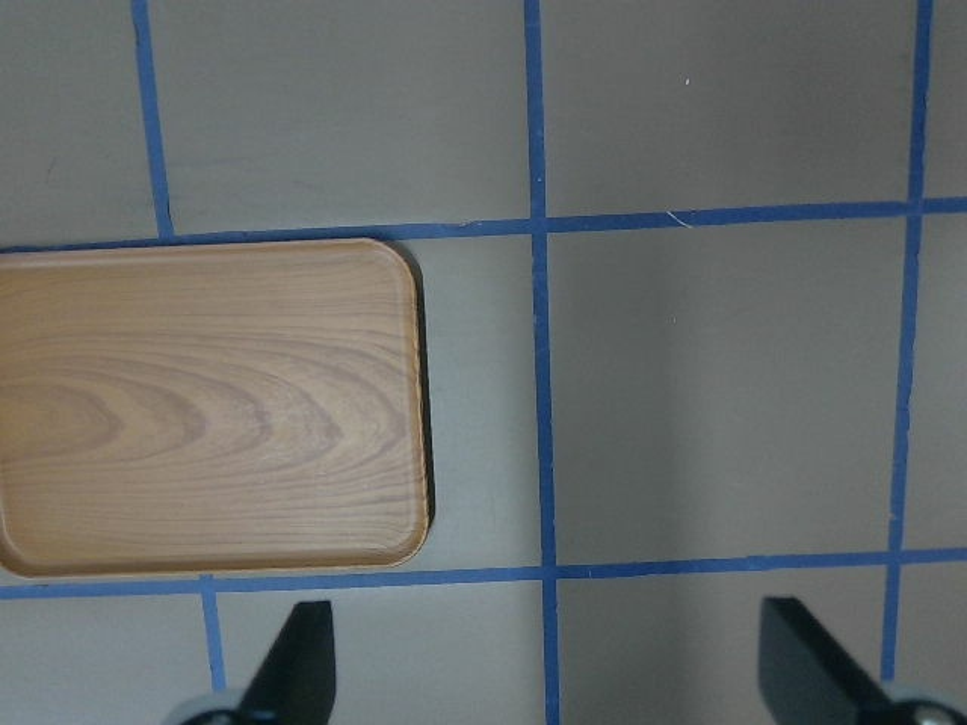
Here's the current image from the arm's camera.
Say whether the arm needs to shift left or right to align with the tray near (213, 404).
I'm going with left.
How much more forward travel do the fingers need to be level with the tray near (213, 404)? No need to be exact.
I'd say 12in.
